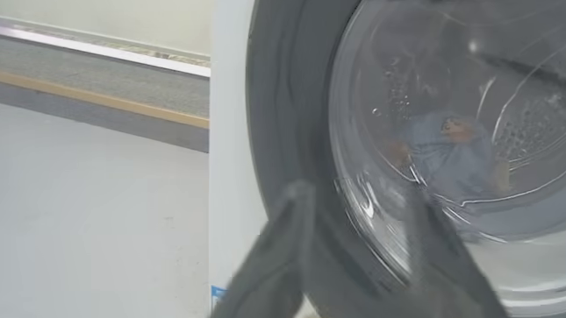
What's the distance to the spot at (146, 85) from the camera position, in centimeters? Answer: 147.5 cm
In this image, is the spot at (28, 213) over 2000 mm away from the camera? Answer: no
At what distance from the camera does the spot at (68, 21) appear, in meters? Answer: 1.629 m
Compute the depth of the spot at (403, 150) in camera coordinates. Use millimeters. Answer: 513 mm
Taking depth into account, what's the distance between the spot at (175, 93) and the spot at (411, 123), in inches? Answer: 41.7 in
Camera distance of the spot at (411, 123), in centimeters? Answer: 50.1 cm
